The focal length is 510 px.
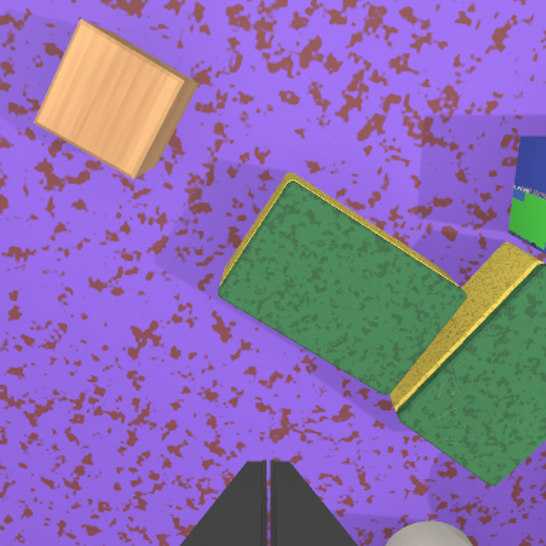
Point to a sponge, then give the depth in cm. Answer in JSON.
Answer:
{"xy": [340, 285], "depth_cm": 21.7}

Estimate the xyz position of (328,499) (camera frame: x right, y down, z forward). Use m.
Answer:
(0.031, 0.125, 0.294)

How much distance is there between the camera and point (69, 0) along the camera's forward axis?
0.684ft

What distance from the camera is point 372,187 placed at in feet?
0.774

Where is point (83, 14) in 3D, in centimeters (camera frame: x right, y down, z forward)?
(-8.2, -11.2, 21.1)

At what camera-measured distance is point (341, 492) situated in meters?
0.293

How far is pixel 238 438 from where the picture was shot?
0.281 metres

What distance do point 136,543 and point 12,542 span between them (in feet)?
0.237

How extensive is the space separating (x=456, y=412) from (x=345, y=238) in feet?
0.303

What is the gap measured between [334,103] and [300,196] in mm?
51

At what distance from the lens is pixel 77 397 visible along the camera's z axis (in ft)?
0.896

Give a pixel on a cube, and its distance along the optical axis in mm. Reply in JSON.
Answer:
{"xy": [114, 100], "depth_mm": 183}

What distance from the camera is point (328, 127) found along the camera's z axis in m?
0.227

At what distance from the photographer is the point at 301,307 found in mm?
220

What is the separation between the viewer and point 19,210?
23.9cm
